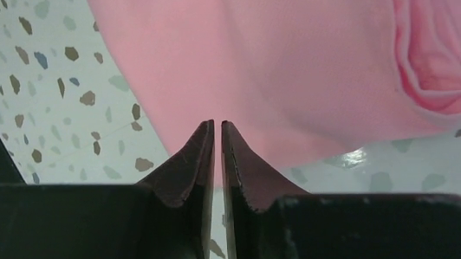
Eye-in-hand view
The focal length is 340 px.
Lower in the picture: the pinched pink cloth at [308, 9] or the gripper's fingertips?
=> the gripper's fingertips
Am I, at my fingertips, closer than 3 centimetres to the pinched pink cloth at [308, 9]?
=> no
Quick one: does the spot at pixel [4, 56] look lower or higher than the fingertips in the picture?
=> higher
